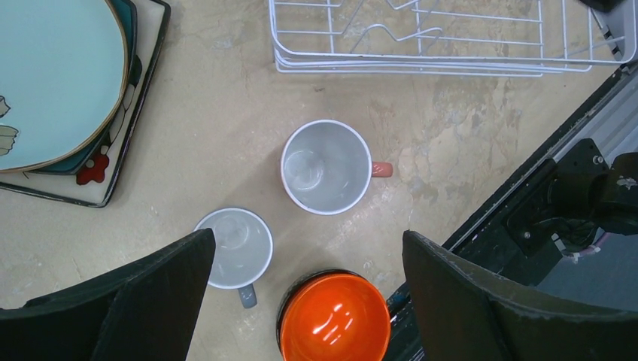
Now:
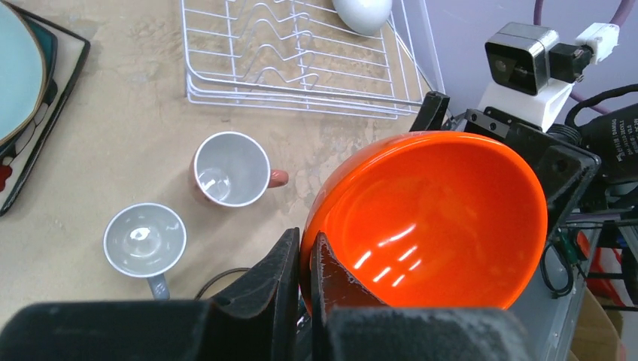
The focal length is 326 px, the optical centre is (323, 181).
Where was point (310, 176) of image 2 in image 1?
[417, 155]
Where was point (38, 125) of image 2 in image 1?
[128, 110]
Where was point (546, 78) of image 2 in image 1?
moved
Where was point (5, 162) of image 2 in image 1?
[103, 151]
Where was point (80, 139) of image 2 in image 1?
[168, 120]
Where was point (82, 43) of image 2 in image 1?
[162, 7]
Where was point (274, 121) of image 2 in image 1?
[378, 87]
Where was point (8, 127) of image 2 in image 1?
[98, 118]
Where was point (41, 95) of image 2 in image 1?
[124, 82]
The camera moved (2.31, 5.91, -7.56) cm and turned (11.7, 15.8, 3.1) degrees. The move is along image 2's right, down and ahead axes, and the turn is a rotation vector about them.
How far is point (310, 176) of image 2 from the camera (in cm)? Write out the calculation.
In image 1: (417, 155)
Lens distortion: small
Without the rotation = (417, 155) rotated by (-11.7, -15.8, -3.1) degrees = (325, 219)
Disparity in y = 219 - 176 = 43 px
Pixels from centre = 219 - 181 = 38 px
Depth = (focal length × move down - pixels from centre × move ahead) / disparity = (326 × 5.91 - 38 × (-7.56)) / 43 = (1926.66 - (-287.28)) / 43 = 2213.94 / 43 = 51.5 cm
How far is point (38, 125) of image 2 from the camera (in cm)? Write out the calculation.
In image 1: (128, 110)
Lens distortion: small
Without the rotation = (128, 110) rotated by (-11.7, -15.8, -3.1) degrees = (-18, 185)
Disparity in y = 185 - 125 = 60 px
Pixels from centre = 185 - 181 = 4 px
Depth = (focal length × move down - pixels from centre × move ahead) / disparity = (326 × 5.91 - 4 × (-7.56)) / 60 = (1926.66 - (-30.24)) / 60 = 1956.9 / 60 = 32.6 cm
